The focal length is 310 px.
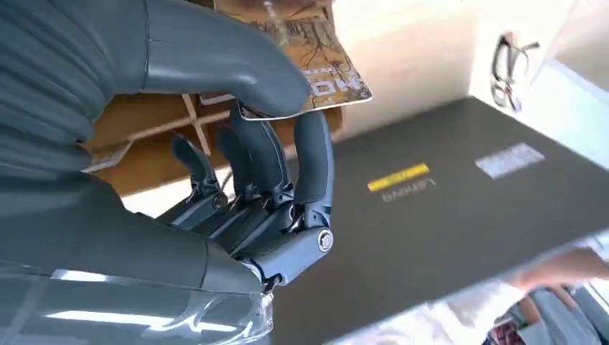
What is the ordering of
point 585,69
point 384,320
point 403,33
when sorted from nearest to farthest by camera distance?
1. point 384,320
2. point 403,33
3. point 585,69

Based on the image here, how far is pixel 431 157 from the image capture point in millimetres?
368

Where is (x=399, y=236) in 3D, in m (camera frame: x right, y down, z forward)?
(0.091, 0.059, 0.295)

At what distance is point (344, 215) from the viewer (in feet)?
1.082

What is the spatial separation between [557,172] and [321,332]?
27.9 cm

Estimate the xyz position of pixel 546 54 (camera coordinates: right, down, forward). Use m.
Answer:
(0.353, -0.175, 0.447)

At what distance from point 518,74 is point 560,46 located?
0.088 meters

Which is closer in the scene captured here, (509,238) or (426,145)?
(509,238)

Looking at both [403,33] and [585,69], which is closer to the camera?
[403,33]

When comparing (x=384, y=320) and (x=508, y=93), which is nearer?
(x=384, y=320)

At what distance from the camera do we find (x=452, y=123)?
41.0 cm

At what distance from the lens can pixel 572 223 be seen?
0.264 meters

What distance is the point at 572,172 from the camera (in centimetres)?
30.5

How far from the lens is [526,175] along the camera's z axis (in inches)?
12.39

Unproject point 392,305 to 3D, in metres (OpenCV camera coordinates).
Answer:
(0.071, 0.105, 0.247)

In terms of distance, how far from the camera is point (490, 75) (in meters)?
0.443

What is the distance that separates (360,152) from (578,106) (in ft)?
1.039

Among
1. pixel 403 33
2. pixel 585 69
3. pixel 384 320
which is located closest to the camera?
pixel 384 320

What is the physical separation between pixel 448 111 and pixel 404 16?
16.4 cm

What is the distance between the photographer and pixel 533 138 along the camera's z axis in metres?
0.354

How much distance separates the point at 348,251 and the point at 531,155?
0.228 meters

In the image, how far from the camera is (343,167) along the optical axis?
15.32 inches

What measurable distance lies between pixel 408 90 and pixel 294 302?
30.2 centimetres
